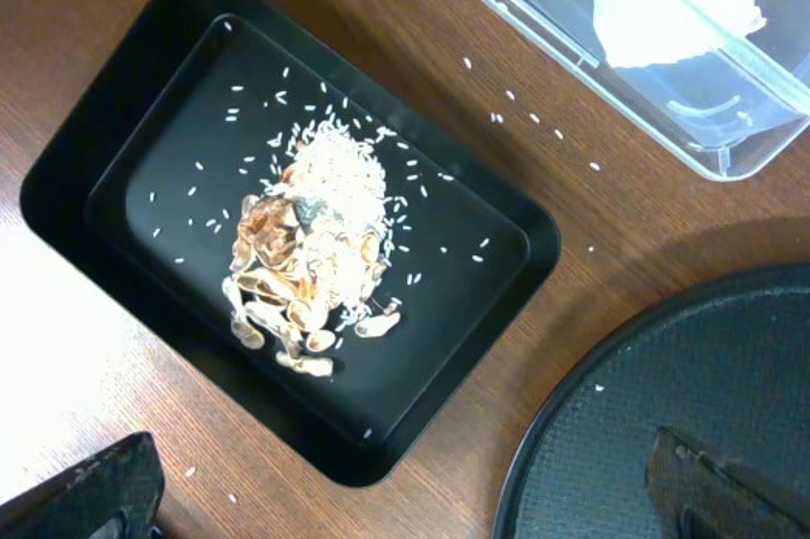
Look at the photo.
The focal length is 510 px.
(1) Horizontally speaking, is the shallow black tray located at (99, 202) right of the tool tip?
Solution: No.
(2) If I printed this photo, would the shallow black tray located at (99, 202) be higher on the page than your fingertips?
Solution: Yes.
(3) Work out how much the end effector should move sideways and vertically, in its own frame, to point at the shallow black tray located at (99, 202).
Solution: Left 20.3 centimeters, down 2.6 centimeters.
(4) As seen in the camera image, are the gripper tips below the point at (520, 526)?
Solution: No.
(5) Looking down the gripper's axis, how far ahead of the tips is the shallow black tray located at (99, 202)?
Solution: Around 24.6 centimeters.
